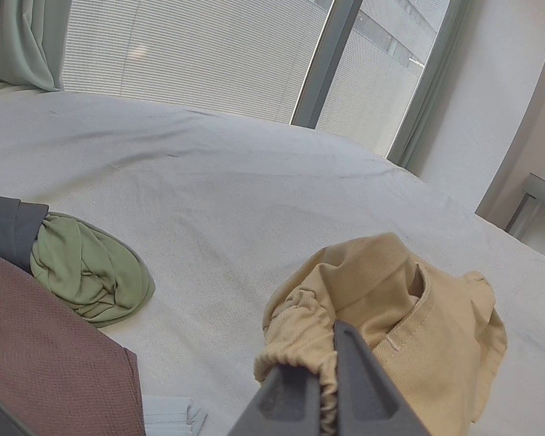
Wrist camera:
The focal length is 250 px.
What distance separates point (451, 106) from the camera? Somewhere near 156.4 cm.
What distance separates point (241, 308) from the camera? Somewhere near 27.0 cm.
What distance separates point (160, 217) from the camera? Somewhere near 35.7 cm.
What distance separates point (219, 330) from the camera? Somewhere near 24.2 cm.
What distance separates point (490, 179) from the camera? Somewhere near 144.3 cm.
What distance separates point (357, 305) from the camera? Somewhere near 8.9 cm.
